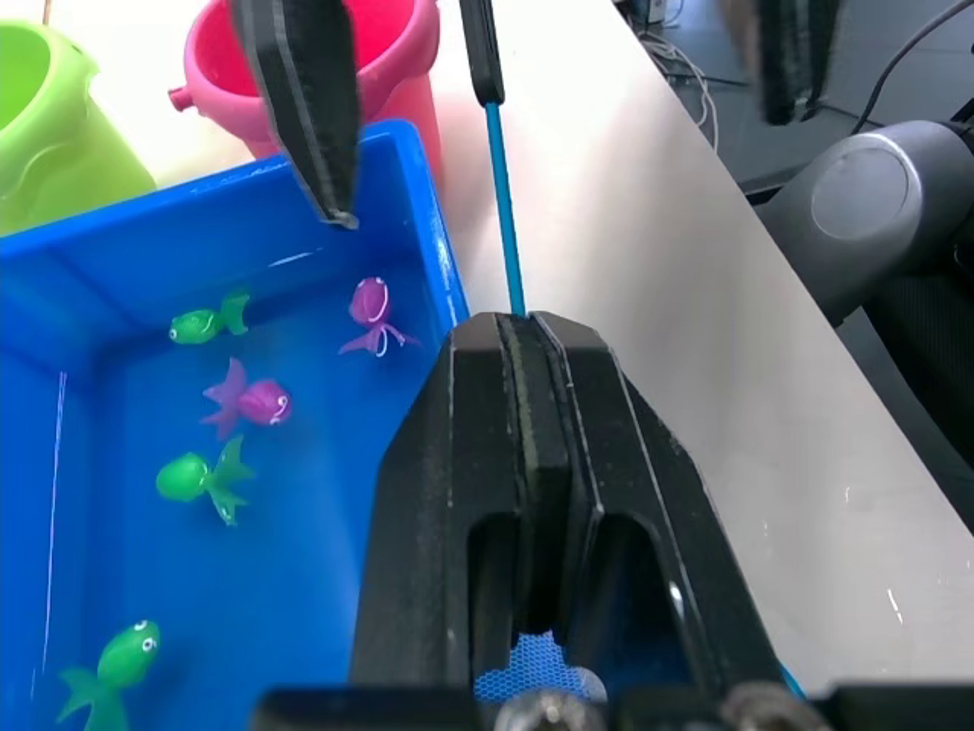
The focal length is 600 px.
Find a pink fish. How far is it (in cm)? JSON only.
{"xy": [265, 402], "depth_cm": 24.4}
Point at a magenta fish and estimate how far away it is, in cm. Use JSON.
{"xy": [370, 305], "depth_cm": 25.6}
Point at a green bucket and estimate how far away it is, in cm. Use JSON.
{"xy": [66, 160], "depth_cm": 25.5}
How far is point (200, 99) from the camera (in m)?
0.248
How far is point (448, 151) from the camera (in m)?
0.324
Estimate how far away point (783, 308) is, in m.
0.285
